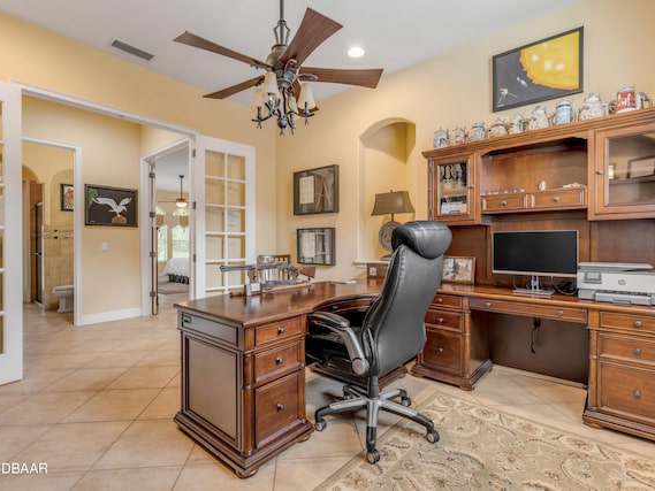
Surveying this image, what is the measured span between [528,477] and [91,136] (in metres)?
5.81

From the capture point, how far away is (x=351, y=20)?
107 inches

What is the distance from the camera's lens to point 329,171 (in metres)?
4.05

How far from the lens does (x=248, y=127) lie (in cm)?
442

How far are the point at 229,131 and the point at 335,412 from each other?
3.57 metres

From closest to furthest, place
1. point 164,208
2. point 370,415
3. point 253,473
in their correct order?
1. point 253,473
2. point 370,415
3. point 164,208

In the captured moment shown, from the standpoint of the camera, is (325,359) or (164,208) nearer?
(325,359)

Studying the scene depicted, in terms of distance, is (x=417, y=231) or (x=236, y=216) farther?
(x=236, y=216)

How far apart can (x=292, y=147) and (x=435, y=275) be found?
127 inches

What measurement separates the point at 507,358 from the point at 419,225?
201cm

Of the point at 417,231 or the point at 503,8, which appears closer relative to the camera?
the point at 417,231

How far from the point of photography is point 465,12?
8.64ft

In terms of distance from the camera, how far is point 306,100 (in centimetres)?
206

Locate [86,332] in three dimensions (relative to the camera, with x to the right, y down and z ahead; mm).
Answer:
(-2985, 1084, 4047)

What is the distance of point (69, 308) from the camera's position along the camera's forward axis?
536 cm

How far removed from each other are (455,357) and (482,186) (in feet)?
4.66

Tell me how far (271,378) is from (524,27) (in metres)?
3.34

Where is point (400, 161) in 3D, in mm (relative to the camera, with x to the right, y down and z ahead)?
(938, -1092, 4298)

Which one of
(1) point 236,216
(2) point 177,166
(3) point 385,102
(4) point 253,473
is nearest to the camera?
(4) point 253,473

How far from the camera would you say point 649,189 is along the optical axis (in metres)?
2.12

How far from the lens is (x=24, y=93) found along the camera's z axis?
9.05 feet

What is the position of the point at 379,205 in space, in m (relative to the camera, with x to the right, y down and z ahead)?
(0.55, -0.43, 3.53)

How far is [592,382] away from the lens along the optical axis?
6.81ft
